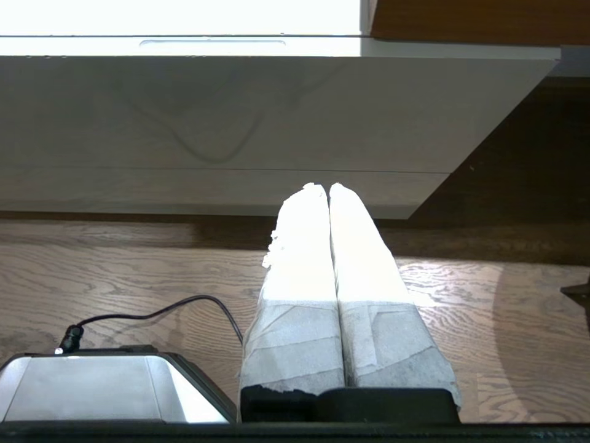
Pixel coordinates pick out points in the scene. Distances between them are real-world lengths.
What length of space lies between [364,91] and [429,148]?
0.158 metres

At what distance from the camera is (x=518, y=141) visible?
3.092 feet

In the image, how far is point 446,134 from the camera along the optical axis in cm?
45.2

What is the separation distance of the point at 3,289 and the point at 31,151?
1.698 feet

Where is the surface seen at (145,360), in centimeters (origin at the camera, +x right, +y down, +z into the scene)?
(-22.0, 20.6, 58.0)

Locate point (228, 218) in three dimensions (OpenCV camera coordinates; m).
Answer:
(-0.152, -0.007, 0.916)

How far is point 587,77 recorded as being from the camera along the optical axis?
962mm

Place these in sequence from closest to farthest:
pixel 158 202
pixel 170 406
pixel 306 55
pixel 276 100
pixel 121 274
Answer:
pixel 306 55 < pixel 276 100 < pixel 170 406 < pixel 158 202 < pixel 121 274

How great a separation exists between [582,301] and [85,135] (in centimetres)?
99.3

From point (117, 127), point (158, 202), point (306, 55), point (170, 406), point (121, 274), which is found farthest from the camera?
point (121, 274)

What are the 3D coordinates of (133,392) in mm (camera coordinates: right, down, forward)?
(-234, 248, 566)

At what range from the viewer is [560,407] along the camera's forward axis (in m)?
0.791

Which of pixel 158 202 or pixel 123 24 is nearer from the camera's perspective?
pixel 123 24

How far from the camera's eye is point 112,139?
1.607ft

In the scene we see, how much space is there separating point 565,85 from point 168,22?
1.031 m

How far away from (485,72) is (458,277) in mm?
609

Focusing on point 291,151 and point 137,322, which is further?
point 137,322

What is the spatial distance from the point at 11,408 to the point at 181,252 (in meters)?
0.415

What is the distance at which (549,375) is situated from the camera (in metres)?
0.807

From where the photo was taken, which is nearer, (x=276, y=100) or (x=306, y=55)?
(x=306, y=55)

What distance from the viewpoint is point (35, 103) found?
0.409 metres

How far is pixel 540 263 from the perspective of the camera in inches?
34.07

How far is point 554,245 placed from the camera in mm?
876
